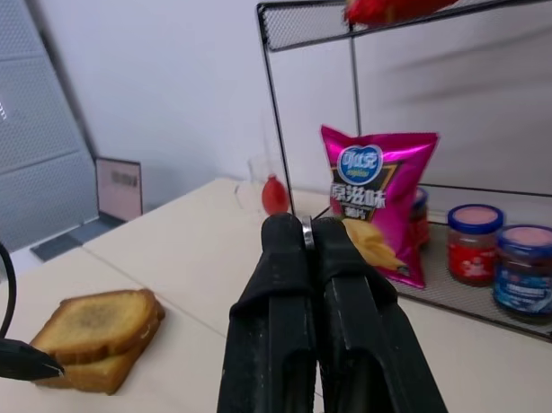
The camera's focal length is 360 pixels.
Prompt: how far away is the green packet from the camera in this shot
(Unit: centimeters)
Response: This photo doesn't show any green packet.

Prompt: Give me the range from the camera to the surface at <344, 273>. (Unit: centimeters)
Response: 7.1 cm

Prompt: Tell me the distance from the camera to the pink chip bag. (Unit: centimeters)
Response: 39.6 cm

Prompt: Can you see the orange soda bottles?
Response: no

